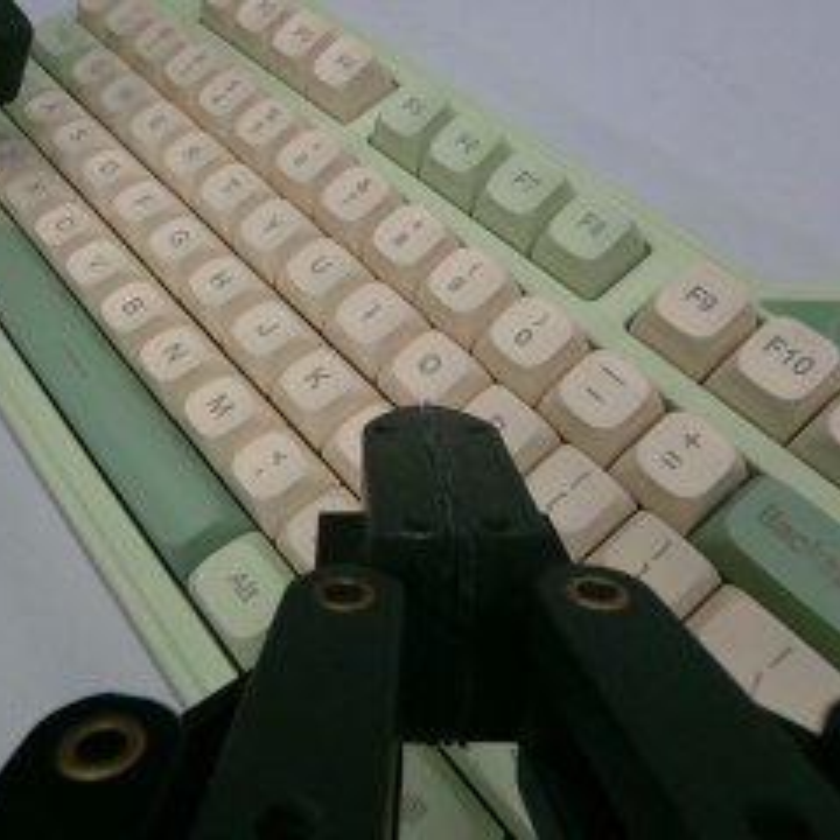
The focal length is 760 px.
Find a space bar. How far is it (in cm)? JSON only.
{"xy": [173, 495], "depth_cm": 15.3}
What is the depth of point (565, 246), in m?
0.16
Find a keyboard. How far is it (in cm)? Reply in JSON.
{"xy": [246, 246], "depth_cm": 18.4}
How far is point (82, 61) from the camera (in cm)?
23.1
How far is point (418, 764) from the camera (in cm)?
11.6
